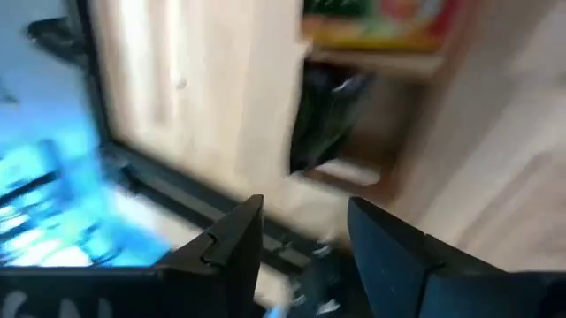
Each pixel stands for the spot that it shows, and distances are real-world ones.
Estimate the distance that separates the spot at (235,296) and the spot at (549,99). Answer in a sentence. -> Going straight from the spot at (235,296) to the spot at (549,99) covers 210 mm.
How far is the spot at (245,79) from me, looking through this camera? Answer in a sentence. -> The spot at (245,79) lies at roughly 253 mm from the camera.
How much further from the lens than the spot at (235,296) is the spot at (509,59)? Answer in a sentence. -> The extra depth of the spot at (509,59) over the spot at (235,296) is 103 mm.
Distance of the spot at (549,99) from camera < 300 mm? (Y/N) -> Y
Looking at this photo, is the spot at (263,274) farther from the camera than the spot at (542,122)? (Y/N) -> Y
Determine whether the spot at (129,193) is located at a distance greater than 800 mm from the camera. (Y/N) -> N
